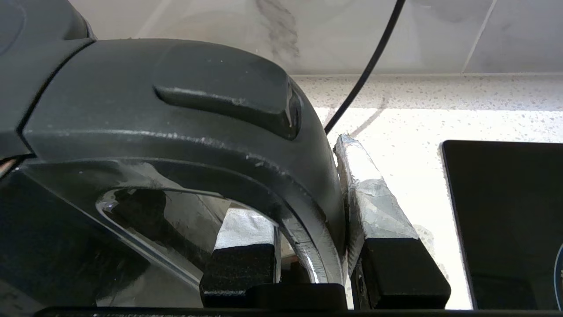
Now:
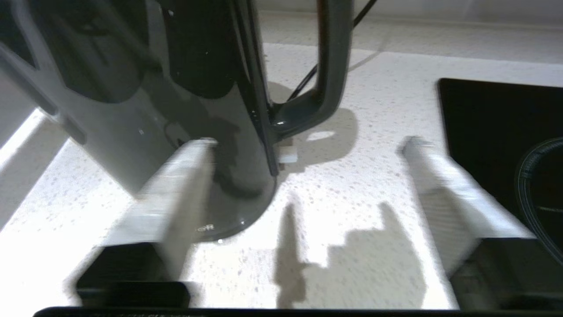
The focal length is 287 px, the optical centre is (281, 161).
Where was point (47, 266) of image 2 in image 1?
out of view
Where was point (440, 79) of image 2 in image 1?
[445, 141]
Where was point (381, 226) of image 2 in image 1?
out of view
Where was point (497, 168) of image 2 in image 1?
[524, 259]
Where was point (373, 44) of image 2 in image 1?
[368, 102]
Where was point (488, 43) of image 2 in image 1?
[497, 94]
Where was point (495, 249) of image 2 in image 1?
on the gripper
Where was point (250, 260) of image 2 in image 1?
out of view
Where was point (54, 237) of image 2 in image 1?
out of view
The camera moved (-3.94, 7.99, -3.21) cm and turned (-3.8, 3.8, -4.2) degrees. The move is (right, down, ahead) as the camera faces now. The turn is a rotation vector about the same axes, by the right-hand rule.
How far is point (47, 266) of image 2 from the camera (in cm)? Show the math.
Match in image 1: out of view, so can't triangulate
Estimated depth ≈ 27.5 cm
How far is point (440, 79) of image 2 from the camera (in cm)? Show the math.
Match in image 1: (445, 141)
Lens distortion: small
Without the rotation = (445, 141) rotated by (3.8, -3.8, 4.2) degrees = (423, 134)
Parallax in y = 134 - 79 = 55 px
Pixels from centre = 134 - 161 = -27 px
Depth = (focal length * move down - pixels from centre * move ahead) / parallax = (287 * 7.99 - (-27) * (-3.21)) / 55 = (2293.13 - 86.67) / 55 = 2206.46 / 55 = 40.1 cm
